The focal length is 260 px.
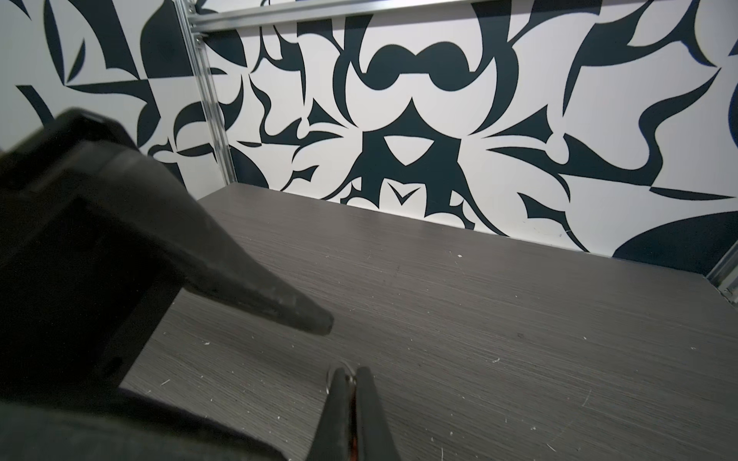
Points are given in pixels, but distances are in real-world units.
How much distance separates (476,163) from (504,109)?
104mm

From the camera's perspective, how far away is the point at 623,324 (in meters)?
0.371

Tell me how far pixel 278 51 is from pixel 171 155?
39.2 centimetres

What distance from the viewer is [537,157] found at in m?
0.501

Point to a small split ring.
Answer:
[351, 376]

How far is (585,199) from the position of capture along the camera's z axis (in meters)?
0.499

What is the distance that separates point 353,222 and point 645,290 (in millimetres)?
538

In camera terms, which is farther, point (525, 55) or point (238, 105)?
point (238, 105)

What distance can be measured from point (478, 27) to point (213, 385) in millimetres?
650

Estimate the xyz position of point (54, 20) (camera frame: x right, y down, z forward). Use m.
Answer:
(-0.559, -0.369, 0.478)

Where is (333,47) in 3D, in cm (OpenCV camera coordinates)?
(-4.8, -37.1, 55.3)

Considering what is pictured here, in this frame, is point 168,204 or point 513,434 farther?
point 513,434

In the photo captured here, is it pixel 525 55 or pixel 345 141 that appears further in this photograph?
pixel 345 141

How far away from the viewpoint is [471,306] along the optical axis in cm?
40.2

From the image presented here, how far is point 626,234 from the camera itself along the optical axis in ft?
1.627

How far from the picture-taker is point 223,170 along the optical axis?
83.6 cm

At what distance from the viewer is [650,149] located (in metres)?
0.431

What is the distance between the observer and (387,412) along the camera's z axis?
282 millimetres
